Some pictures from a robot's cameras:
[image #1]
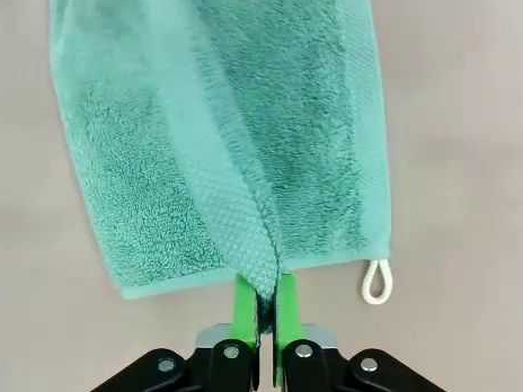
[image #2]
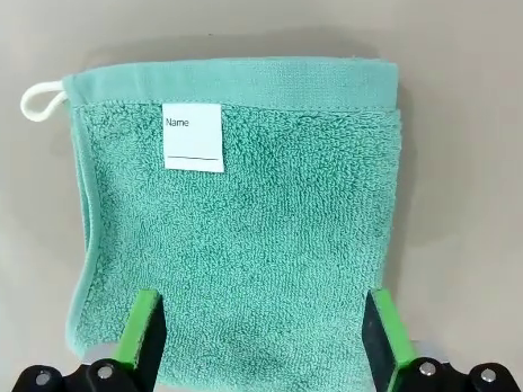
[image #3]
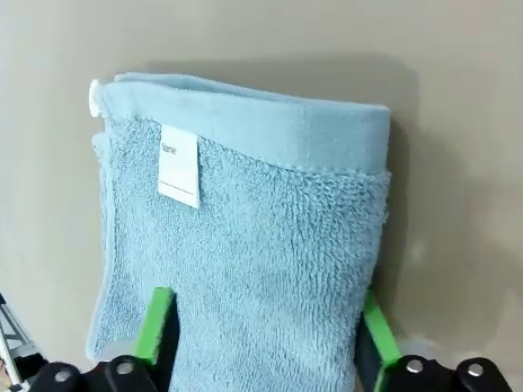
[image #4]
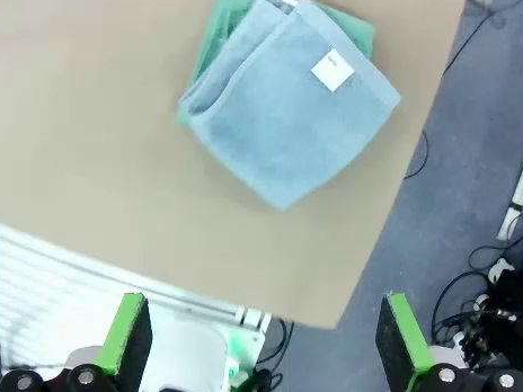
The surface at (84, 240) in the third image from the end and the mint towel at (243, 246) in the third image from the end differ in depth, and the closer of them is the mint towel at (243, 246) in the third image from the end.
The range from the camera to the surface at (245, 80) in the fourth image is 403 millimeters.
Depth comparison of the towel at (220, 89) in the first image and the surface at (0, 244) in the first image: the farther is the surface at (0, 244) in the first image.
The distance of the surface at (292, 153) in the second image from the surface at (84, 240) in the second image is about 167 millimeters.
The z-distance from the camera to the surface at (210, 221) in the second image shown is 190 millimeters.
